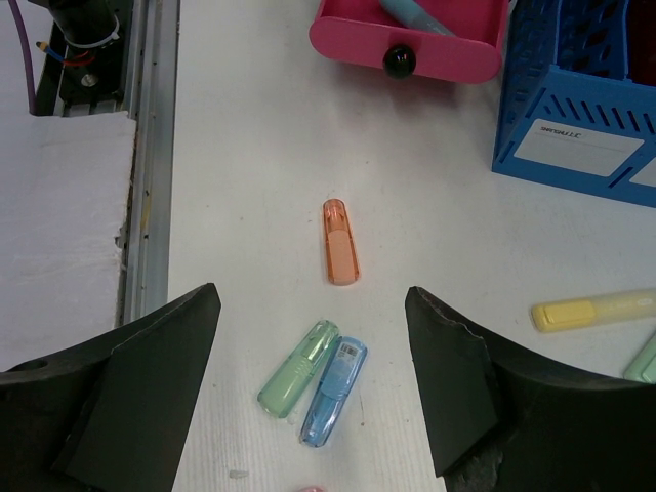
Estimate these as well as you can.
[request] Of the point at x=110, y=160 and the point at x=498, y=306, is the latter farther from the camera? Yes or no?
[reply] No.
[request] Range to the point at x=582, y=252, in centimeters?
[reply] 36.7 cm.
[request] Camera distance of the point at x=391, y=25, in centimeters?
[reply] 40.1 cm.
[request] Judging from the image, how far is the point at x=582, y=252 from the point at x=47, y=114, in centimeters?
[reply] 58.1 cm.
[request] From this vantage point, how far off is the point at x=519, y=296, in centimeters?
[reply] 35.0 cm.
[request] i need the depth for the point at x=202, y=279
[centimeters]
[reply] 36.0 cm.
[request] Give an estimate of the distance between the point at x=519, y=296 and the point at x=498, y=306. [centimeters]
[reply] 2.2 cm.
